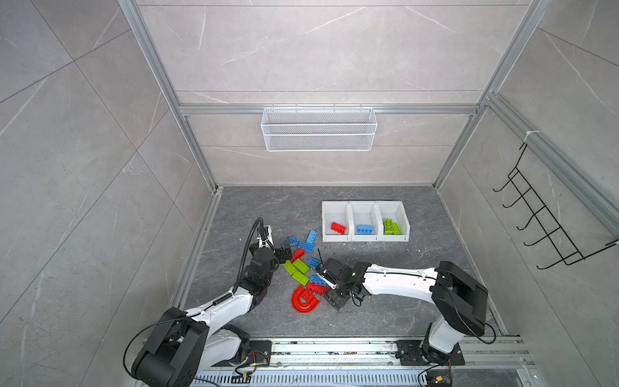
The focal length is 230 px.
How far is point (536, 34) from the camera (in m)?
0.727
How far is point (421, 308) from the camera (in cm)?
84.5
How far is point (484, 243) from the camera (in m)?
0.966
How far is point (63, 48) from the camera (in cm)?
52.6
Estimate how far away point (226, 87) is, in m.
0.884
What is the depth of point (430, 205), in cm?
115.4
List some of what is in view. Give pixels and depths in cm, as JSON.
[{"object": "blue lego brick", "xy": [361, 229], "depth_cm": 103.6}, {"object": "white wire mesh basket", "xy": [360, 132], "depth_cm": 90.1}, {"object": "blue brick studs down", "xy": [309, 248], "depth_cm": 97.6}, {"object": "green brick", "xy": [288, 265], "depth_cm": 93.6}, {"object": "green brick", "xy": [301, 266], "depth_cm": 92.9}, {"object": "aluminium base rail", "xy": [280, 362], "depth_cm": 73.9}]
